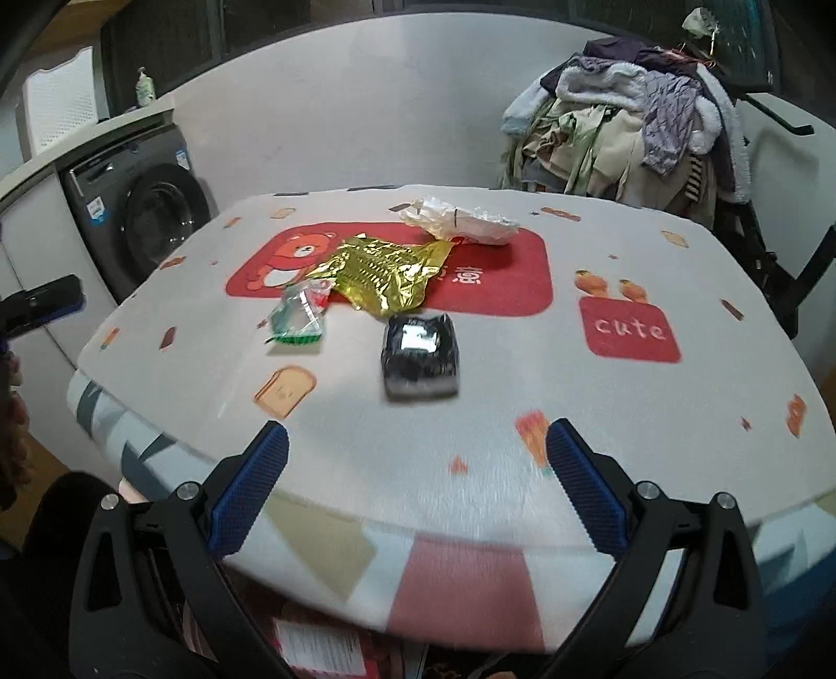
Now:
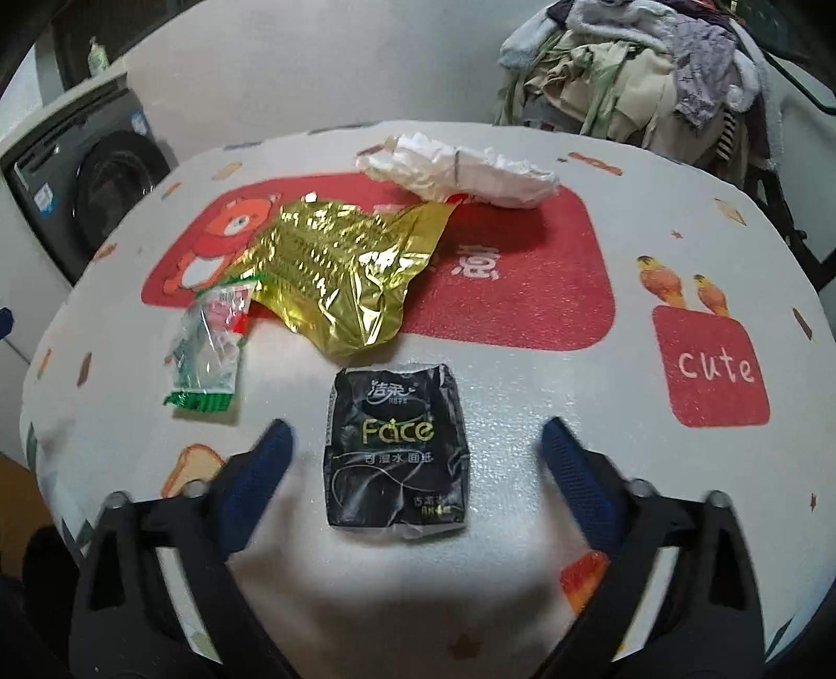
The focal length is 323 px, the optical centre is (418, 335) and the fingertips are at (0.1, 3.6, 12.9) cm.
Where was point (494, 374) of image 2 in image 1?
[474, 326]
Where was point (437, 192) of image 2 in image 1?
[445, 235]
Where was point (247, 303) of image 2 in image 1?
[328, 290]
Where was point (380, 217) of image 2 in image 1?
[410, 248]
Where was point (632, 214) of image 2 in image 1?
[579, 246]
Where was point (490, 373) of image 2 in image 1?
[471, 326]
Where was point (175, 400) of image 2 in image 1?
[276, 340]
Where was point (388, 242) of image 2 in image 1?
[415, 260]
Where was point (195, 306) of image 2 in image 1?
[286, 293]
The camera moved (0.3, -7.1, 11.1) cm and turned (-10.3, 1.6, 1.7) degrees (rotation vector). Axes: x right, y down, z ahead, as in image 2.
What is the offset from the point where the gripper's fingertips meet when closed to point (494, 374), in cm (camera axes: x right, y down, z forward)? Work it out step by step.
Match in image 1: (474, 326)
Lens distortion: small
Corrected for the turn = (474, 326) rotated by (10.3, -1.6, -1.7) degrees = (465, 266)
Shift in y = 266 − 374 = -108 px
Pixels from centre = 266 − 335 = -69 px
Depth = (focal length × move down − pixels from centre × move ahead) ÷ shift = (323 × (-7.1) − (-69) × 11.1) ÷ (-108) = (-2293.3 − (-765.9)) ÷ (-108) = -1527.4 ÷ (-108) = 14.1 cm
Right of the camera = (x − centre x) × depth ÷ focal length = (494 − 418) × 14.1 ÷ 323 = 3.3 cm
Down from the camera = (y − centre y) × depth ÷ focal length = (374 − 335) × 14.1 ÷ 323 = 1.7 cm
Offset = (right, down, depth) − fingertips = (3.3, 1.7, 14.1) − (0.1, 3.6, 12.9) = (3.2, -1.9, 1.2) cm
Would the fingertips close on that exact spot? no
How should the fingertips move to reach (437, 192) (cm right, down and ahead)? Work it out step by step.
Match in image 1: (445, 235)
Lens distortion: too large to triangulate
Depth by eye ≈ 17.3 cm
Right of the camera ≈ 1.1 cm
Down from the camera ≈ -8.2 cm
Offset = (right, down, depth) − fingertips = (1.1, -8.2, 17.3) − (0.1, 3.6, 12.9) = (1.0, -11.8, 4.4) cm
Would the fingertips close on that exact spot? no
